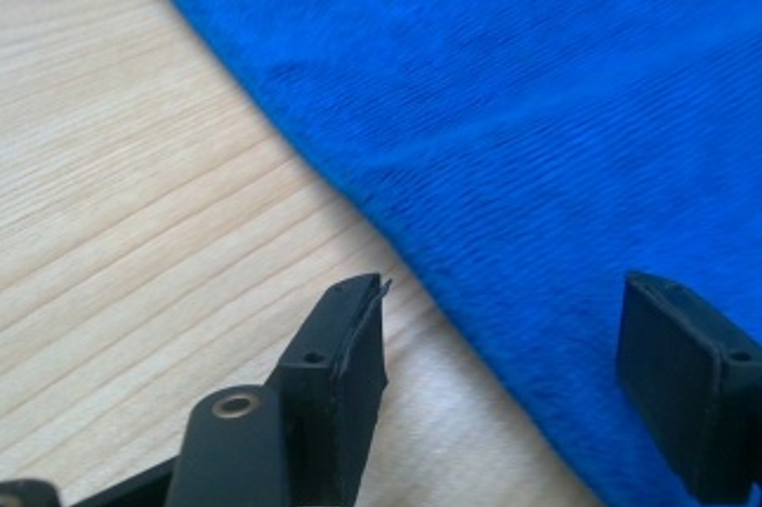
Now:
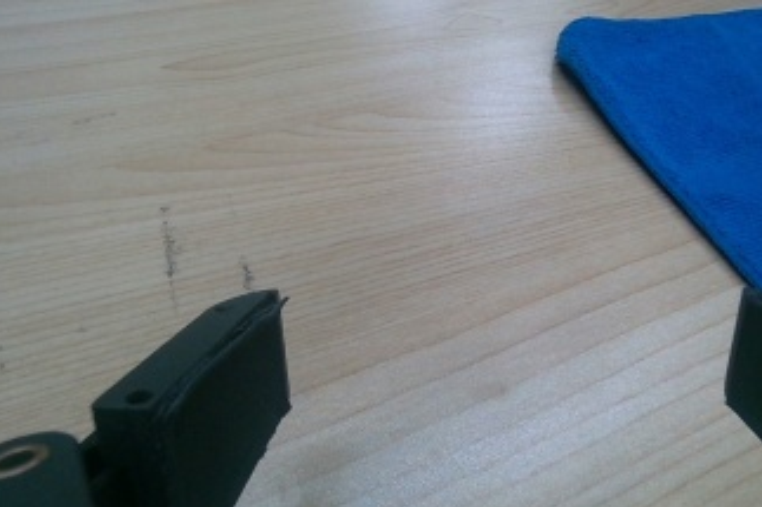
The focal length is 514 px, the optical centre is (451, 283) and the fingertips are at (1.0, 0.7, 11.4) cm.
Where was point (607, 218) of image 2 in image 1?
[159, 137]
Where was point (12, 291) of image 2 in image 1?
out of view
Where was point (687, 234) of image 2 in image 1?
[260, 132]
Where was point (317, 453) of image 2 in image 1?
out of view
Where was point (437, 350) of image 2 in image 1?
out of view
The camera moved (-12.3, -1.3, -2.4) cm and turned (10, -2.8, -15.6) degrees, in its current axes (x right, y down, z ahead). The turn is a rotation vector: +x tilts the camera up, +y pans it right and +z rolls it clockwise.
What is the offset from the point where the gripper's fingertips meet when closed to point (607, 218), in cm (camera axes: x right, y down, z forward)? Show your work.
Same point in image 1: (159, 137)
Lens distortion: small
Corrected for the turn = (159, 137) rotated by (-10, 2.8, 15.6) degrees = (238, 167)
Parallax in x = 238 - 607 = -369 px
Pixels from centre = 238 - 451 = -213 px
Depth = (focal length × move right - pixels from centre × move ahead) / parallax = (514 × (-12.3) - (-213) × (-2.4)) / (-369) = (-6322.2 - 511.2) / (-369) = -6833.4 / (-369) = 18.5 cm
Right of the camera = (x - centre x) × depth / focal length = (607 - 451) × 18.5 / 514 = 5.6 cm
Down from the camera = (y - centre y) × depth / focal length = (218 - 283) × 18.5 / 514 = -2.3 cm
From the fingertips = (right, down, depth) - fingertips = (5.6, -2.3, 18.5) - (1.0, 0.7, 11.4) = (4.6, -3.0, 7.1) cm
Between the fingers? no
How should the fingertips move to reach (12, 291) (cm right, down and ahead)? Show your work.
Same point in image 1: out of view, so can't triangulate
Estimated depth ≈ 14.5 cm
Right of the camera = (x - centre x) × depth / focal length = (12 - 451) × 14.5 / 514 = -12.4 cm
Down from the camera = (y - centre y) × depth / focal length = (291 - 283) × 14.5 / 514 = 0.2 cm
From the fingertips = (right, down, depth) - fingertips = (-12.4, 0.2, 14.5) - (1.0, 0.7, 11.4) = (-13.4, -0.5, 3.1) cm
Between the fingers? no
